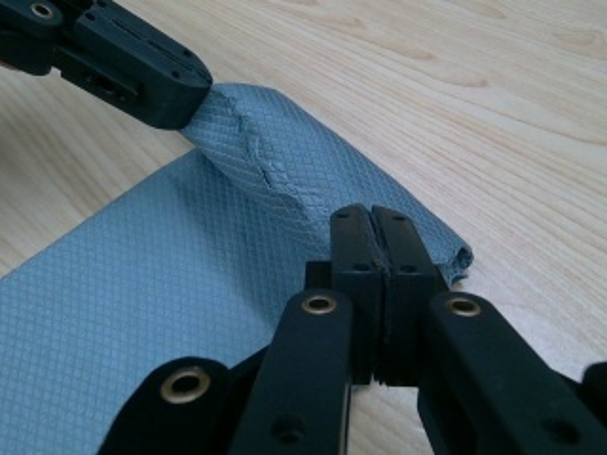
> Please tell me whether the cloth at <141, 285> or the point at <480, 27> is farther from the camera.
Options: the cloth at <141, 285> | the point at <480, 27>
the point at <480, 27>
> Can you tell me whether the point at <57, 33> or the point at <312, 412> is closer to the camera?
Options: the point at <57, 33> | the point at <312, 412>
the point at <312, 412>
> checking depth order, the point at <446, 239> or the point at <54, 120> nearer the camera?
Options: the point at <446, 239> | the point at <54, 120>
the point at <446, 239>
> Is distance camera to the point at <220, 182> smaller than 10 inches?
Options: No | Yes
Yes
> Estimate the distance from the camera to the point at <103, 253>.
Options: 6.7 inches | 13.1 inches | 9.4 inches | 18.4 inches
6.7 inches
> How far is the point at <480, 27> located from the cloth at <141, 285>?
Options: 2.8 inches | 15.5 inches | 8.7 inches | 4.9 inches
8.7 inches
